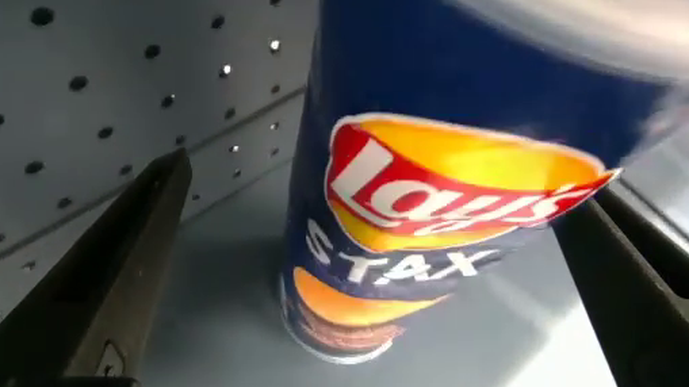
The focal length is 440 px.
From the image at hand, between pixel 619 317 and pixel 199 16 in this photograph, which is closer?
pixel 619 317

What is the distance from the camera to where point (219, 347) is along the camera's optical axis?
0.630 ft

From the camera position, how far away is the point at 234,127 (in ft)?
0.639

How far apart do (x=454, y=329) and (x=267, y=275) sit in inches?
3.61

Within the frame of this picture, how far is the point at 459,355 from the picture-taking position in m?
0.210

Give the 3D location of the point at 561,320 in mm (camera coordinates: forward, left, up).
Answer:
(229, -107, -63)

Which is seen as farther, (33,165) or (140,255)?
(33,165)

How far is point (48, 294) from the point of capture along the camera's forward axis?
74 millimetres

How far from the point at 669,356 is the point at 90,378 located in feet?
0.306

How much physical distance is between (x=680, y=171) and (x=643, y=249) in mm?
257

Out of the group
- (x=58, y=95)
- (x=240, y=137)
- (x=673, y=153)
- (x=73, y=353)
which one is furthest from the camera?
(x=673, y=153)

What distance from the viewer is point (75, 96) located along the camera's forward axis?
0.129 meters

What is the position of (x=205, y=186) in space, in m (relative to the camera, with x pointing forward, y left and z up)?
(0.211, 0.066, 0.004)

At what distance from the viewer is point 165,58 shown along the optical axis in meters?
0.140

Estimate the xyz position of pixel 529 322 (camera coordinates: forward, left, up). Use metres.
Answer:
(0.225, -0.090, -0.063)

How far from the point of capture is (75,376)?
6.4 centimetres

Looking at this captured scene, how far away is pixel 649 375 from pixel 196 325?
0.165 m

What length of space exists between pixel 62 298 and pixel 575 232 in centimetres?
10.5

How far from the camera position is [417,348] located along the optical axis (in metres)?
0.208

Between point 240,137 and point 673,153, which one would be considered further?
point 673,153

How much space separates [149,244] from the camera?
3.66 inches

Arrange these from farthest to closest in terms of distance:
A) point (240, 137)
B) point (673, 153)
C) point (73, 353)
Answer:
1. point (673, 153)
2. point (240, 137)
3. point (73, 353)

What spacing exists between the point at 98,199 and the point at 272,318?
3.49 inches
